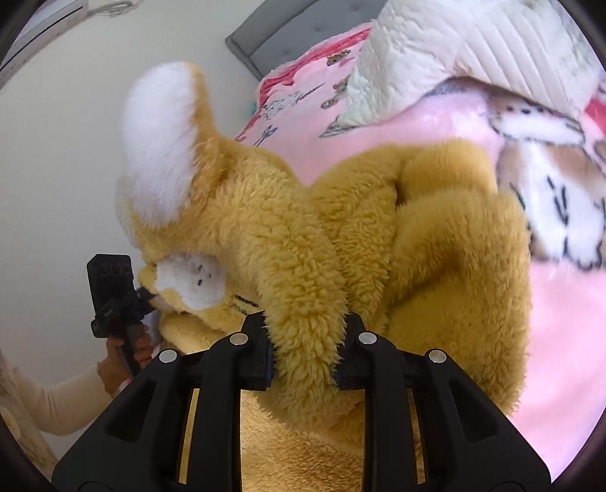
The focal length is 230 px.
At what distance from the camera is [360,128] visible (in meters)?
0.34

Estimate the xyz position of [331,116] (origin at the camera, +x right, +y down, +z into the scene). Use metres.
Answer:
(0.065, -0.268, 0.453)

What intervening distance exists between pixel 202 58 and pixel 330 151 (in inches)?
60.20

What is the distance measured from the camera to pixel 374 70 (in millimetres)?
286

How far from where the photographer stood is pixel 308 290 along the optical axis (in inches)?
3.29

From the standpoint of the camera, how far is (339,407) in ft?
0.24

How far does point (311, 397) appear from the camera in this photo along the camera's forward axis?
0.07 m

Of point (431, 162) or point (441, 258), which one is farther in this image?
point (431, 162)

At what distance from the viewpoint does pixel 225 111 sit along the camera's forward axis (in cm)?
126.0

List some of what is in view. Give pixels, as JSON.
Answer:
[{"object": "cream quilted blanket", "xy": [455, 49]}]

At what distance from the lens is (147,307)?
22.3 cm

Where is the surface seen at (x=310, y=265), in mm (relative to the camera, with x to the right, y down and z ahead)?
(3, 9, 88)

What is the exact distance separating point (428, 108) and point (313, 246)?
0.29m

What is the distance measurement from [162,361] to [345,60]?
98.2 centimetres

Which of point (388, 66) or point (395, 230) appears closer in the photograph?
point (395, 230)

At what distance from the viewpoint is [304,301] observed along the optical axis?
82mm

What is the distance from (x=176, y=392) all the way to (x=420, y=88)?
32.9 centimetres
